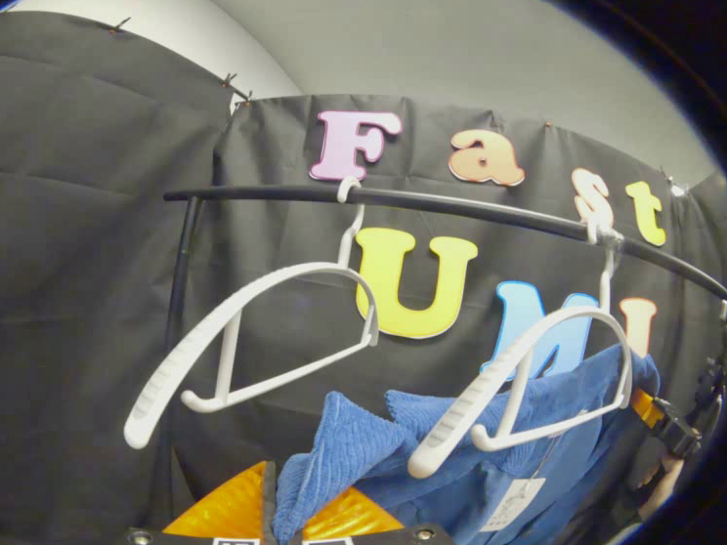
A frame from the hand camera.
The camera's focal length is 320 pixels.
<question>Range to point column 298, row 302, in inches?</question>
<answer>approx. 32.8 in</answer>
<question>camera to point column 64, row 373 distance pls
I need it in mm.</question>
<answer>approx. 441 mm</answer>
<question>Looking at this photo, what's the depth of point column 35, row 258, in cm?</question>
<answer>approx. 40.1 cm</answer>
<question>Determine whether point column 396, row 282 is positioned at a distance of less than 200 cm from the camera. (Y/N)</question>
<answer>Y</answer>
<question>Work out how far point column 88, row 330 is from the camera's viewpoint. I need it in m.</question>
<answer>approx. 0.522 m</answer>
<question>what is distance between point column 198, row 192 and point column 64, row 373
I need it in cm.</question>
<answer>approx. 63.3 cm</answer>
